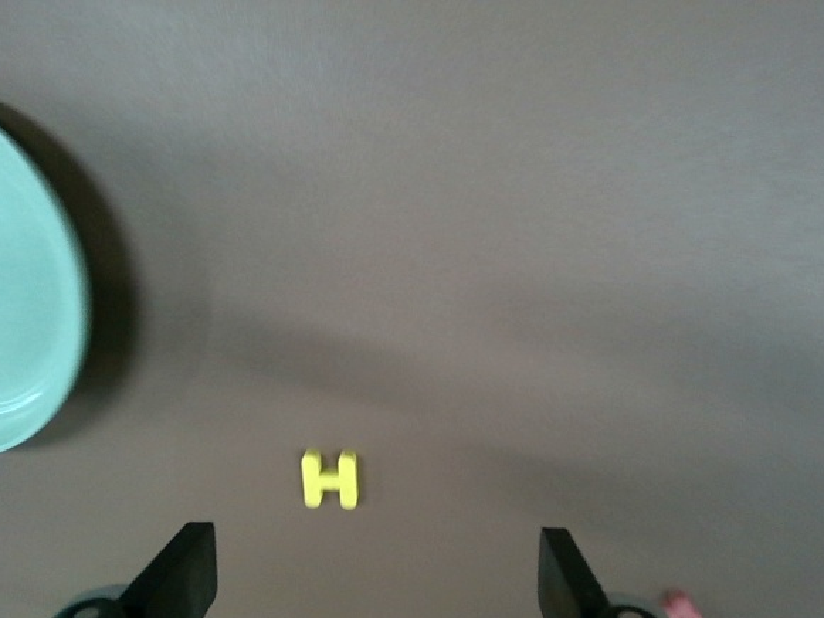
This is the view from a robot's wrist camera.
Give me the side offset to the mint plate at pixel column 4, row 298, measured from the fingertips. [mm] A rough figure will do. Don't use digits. Left: two hundred five millimetres.
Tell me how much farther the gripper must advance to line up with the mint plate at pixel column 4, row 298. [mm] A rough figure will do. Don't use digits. One hundred thirty millimetres.
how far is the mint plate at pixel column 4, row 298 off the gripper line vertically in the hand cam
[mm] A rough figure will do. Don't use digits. Up: seventy-six millimetres.
